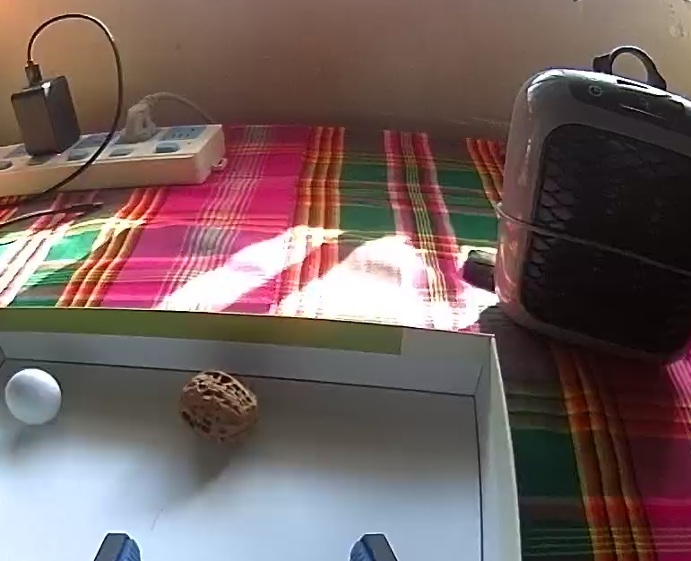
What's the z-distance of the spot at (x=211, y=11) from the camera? About 49.7 cm.
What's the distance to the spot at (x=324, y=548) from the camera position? About 17.4 cm.
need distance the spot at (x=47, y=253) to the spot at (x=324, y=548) About 27.9 cm.
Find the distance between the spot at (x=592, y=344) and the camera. About 25.7 cm.
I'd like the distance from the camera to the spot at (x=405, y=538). About 17.8 cm.
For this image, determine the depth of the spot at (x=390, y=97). About 53.0 cm.
